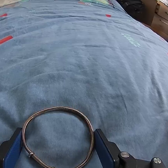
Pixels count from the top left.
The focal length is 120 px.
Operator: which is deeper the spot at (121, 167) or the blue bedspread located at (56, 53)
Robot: the blue bedspread located at (56, 53)
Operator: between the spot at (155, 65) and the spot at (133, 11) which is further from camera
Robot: the spot at (133, 11)
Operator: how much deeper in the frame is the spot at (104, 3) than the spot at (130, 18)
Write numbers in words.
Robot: twenty-two centimetres
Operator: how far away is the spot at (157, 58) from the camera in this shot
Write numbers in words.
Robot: thirty centimetres
